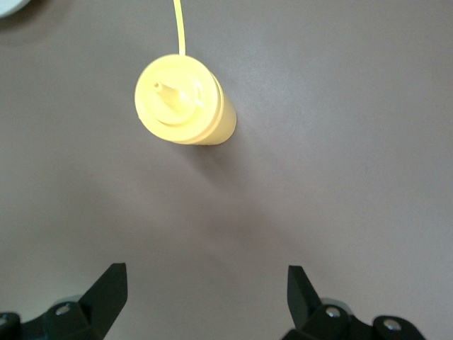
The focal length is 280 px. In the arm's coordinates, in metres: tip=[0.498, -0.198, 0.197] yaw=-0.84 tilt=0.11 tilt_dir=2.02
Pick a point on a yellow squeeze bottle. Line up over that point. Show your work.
Yellow squeeze bottle: pixel (182, 105)
Where the gripper would land: (234, 203)
Offset right in the image ≈ -0.022 m
Offset up in the image ≈ 0.101 m
Image right, in the arm's axes = (cos(yaw), sin(yaw)) = (cos(-0.84), sin(-0.84)) = (0.667, -0.745)
Image up, in the arm's axes = (-sin(yaw), cos(yaw)) = (0.745, 0.667)
Move = offset right · image right + offset up · image up = -0.022 · (0.667, -0.745) + 0.101 · (0.745, 0.667) = (0.061, 0.084) m
Target = tip + move = (0.498, -0.198) + (0.061, 0.084) = (0.559, -0.114) m
Distance to move = √(0.061² + 0.084²) = 0.104 m
Lined up before the move (within 0.02 m)? 0.104 ≥ 0.02, so no
